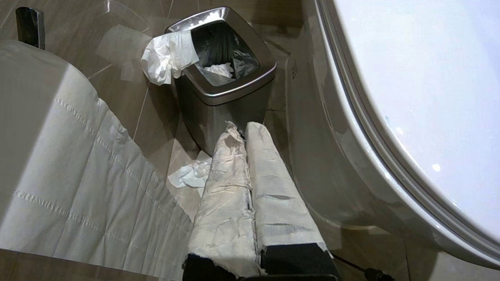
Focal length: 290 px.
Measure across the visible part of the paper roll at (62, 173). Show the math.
Actual size: about 10.4 cm
Endpoints: (47, 256), (81, 72)
Size in the image = sqrt((81 - 47)^2 + (256 - 72)^2) = 187 px
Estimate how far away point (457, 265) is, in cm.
66.9
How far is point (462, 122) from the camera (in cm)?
31.7
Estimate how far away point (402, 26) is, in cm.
37.9
